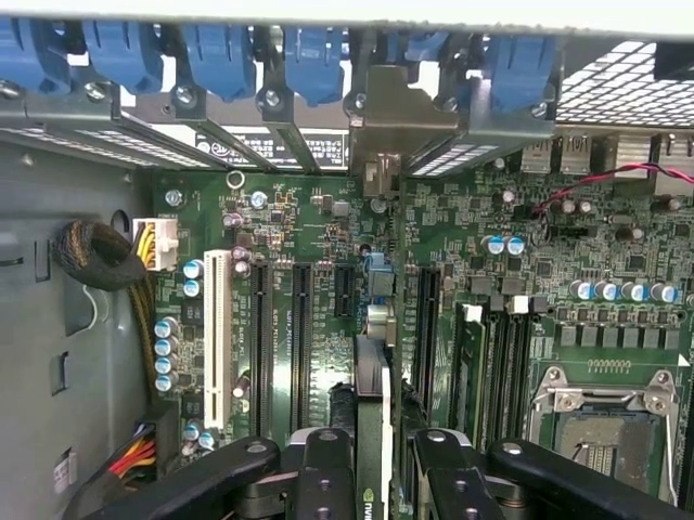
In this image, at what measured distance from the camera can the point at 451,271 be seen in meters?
0.210

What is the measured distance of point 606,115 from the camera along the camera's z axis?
0.155 m

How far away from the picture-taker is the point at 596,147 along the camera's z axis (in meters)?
0.188

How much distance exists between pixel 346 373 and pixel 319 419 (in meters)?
0.028

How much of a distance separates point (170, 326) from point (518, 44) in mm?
188

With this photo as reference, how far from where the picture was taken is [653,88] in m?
0.123

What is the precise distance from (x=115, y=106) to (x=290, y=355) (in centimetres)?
14.5

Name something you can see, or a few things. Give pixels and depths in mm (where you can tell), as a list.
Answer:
- gpu (371,423)
- motherboard (499,281): 210 mm
- blue clips (316,54): 84 mm

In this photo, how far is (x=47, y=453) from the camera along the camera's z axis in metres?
0.151

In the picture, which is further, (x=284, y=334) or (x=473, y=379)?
(x=284, y=334)

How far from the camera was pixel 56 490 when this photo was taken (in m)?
0.157

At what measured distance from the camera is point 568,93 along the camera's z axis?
5.24 inches

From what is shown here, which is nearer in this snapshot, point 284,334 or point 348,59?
point 348,59

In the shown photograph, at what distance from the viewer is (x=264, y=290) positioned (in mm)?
209

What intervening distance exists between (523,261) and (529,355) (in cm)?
4.7

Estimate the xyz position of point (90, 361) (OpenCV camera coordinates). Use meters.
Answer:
(-0.105, 0.040, 0.173)

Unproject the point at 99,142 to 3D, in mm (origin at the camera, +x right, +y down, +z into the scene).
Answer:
(-75, -37, 129)

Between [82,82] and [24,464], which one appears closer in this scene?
[82,82]
